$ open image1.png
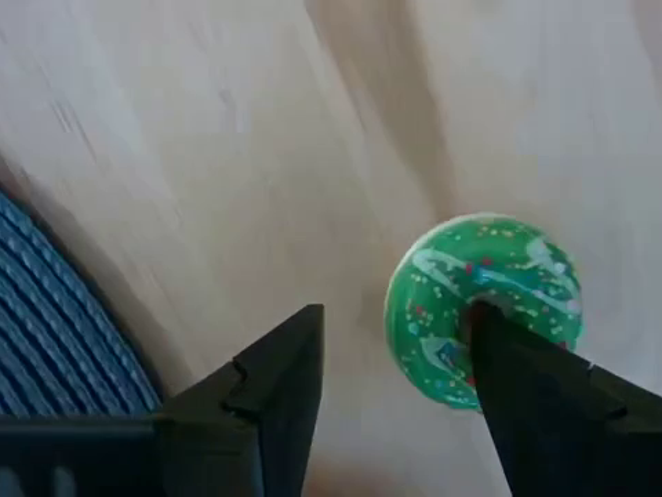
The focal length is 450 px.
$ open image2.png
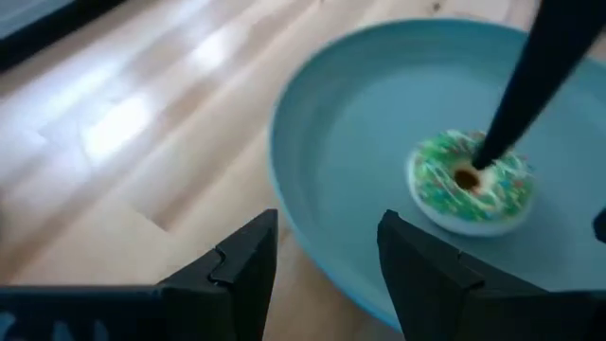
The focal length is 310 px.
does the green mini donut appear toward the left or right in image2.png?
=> right
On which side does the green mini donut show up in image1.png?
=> right
